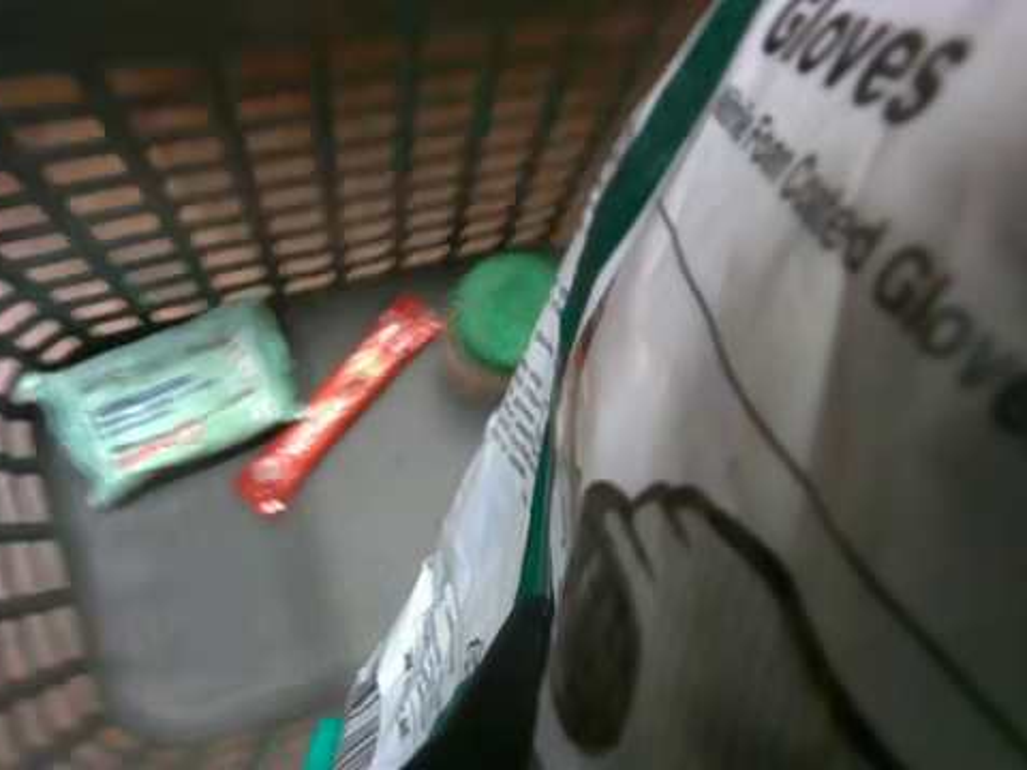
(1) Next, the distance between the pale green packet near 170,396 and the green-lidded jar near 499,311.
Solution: Approximately 183 mm
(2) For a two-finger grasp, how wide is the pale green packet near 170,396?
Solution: Approximately 71 mm
